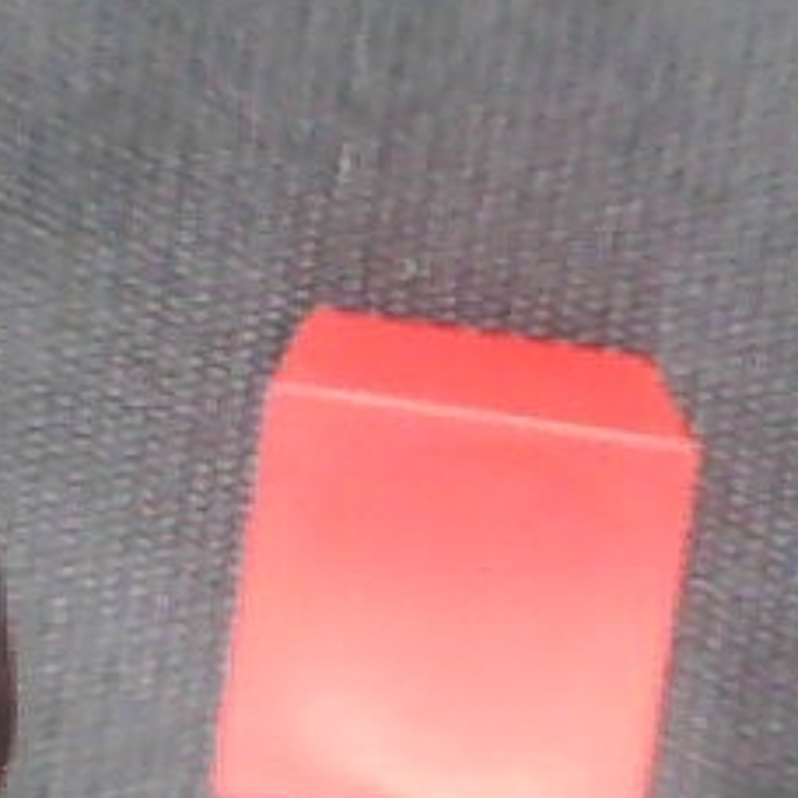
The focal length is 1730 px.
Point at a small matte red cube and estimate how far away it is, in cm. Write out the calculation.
Position in the image: (467, 537)
Edge pixels: (247, 551), (673, 614)
Size in pixels = √((673 − 247)² + (614 − 551)²) = 431 px
Actual size ≈ 3.3 cm
Distance from the camera = focal length × actual size / size in pixels = 1730 × 3.3 / 431 = 13.2 cm
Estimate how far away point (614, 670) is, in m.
0.133
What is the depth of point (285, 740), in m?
0.134
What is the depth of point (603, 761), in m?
0.134
